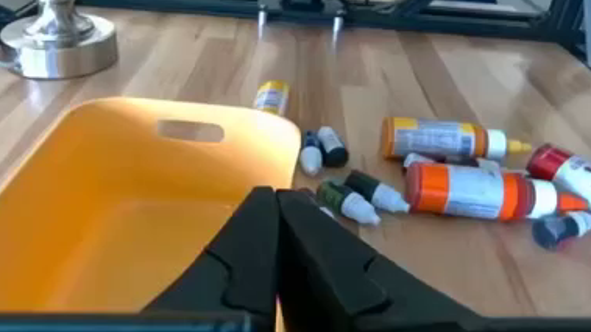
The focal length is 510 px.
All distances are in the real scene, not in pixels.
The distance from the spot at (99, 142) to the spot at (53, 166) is 0.041 m.
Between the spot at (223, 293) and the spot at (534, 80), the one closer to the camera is the spot at (223, 293).
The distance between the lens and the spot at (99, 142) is 0.317 m.
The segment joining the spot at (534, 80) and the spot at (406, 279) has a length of 0.619 m.
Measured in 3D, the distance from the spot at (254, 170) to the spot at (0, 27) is 0.446 m.
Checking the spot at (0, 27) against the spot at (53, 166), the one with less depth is the spot at (53, 166).
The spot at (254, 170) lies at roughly 0.336 m from the camera.
